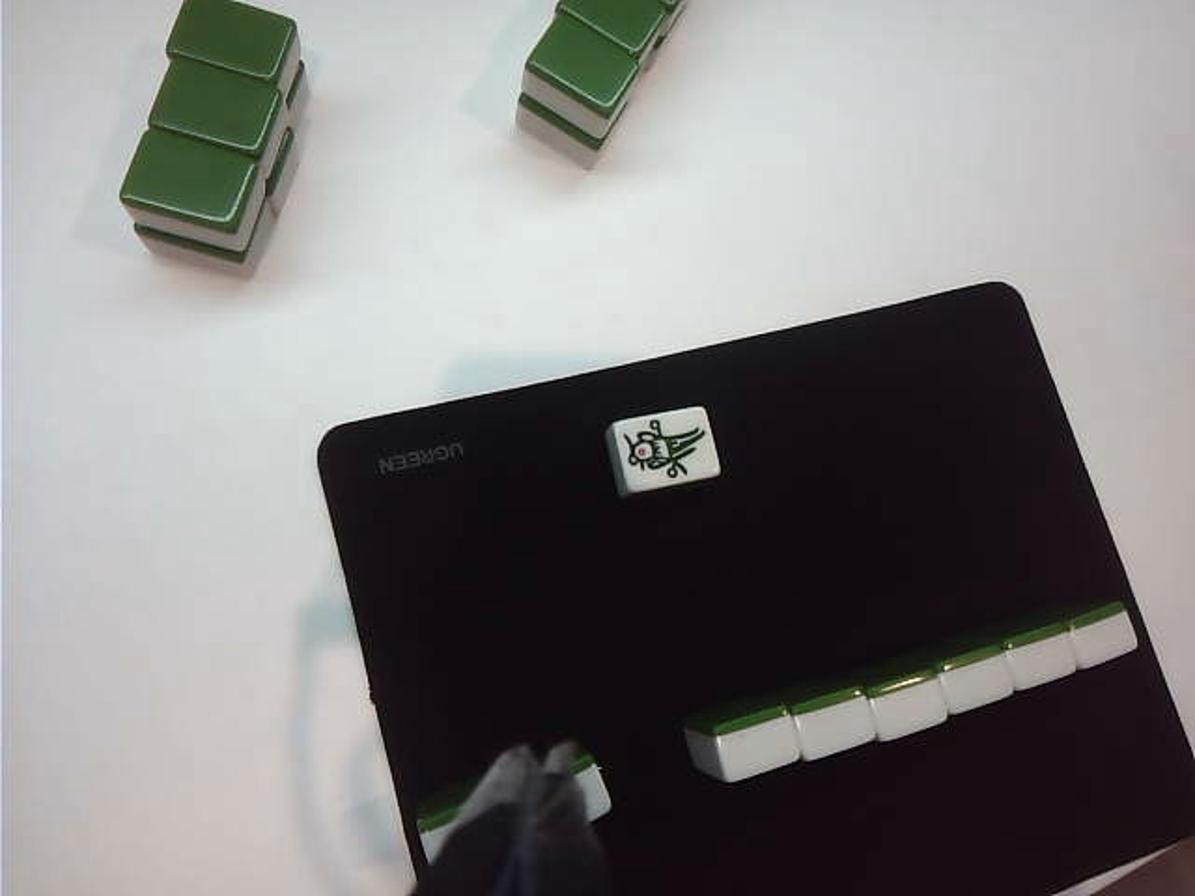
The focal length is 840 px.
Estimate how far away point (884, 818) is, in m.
0.378
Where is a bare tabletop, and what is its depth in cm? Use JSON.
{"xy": [841, 170], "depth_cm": 45.3}
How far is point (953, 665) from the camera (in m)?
0.354
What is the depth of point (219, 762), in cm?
33.1
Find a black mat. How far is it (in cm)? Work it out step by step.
Location: (934, 428)
Endpoints: (382, 729), (1122, 566)
Size in the image = √((1122 − 382)² + (729 − 566)²) = 758 px
True size ≈ 36.6 cm
Depth = focal length × true size / size in the image = 840 × 36.6 / 758 = 40.6 cm
